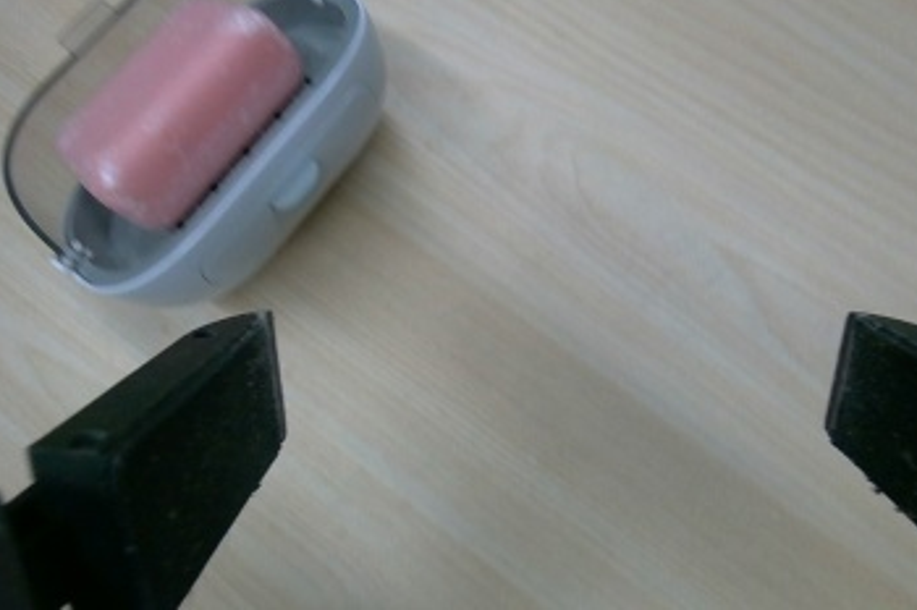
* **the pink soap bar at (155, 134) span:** 0.074 m
